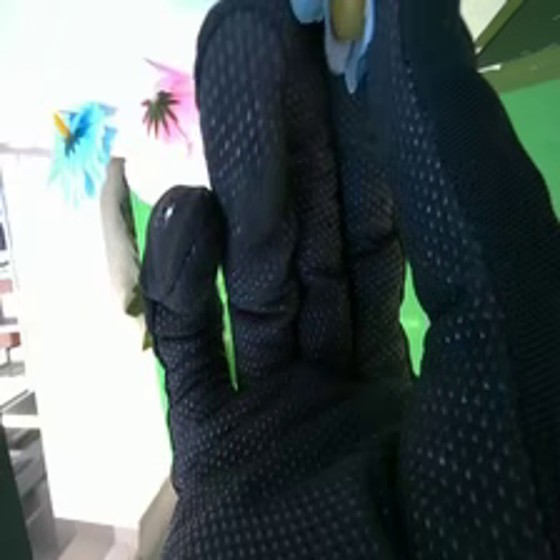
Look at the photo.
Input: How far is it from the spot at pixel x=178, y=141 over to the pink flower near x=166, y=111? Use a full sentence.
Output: The estimated distance from the pink flower near x=166, y=111 to the spot at pixel x=178, y=141 is 1 cm.
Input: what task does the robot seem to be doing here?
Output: handling artificial-looking flowers
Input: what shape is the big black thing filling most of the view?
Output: It's shaped like a hand, with long rounded fingers.
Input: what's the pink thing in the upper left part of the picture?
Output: a flower with a dark center
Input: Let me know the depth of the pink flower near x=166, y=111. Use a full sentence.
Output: The pink flower near x=166, y=111 appears at a camera distance of 15 cm.
